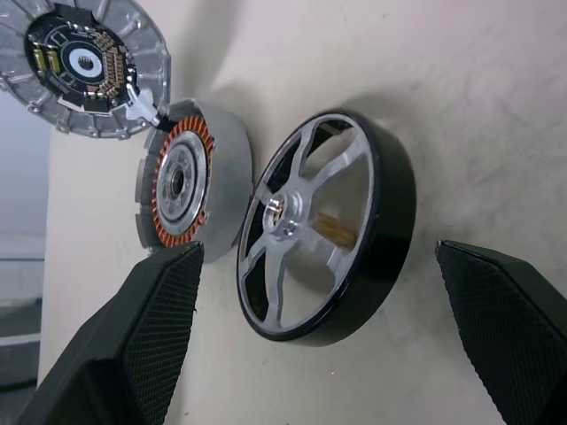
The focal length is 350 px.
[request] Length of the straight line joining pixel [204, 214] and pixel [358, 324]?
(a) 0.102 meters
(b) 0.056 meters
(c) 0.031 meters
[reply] a
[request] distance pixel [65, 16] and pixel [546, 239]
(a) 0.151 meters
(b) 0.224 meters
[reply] b
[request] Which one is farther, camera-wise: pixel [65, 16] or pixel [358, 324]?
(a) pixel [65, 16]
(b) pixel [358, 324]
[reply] a
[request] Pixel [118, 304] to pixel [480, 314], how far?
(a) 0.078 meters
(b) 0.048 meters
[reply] a
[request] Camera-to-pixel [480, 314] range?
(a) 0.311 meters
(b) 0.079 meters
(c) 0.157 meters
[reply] b
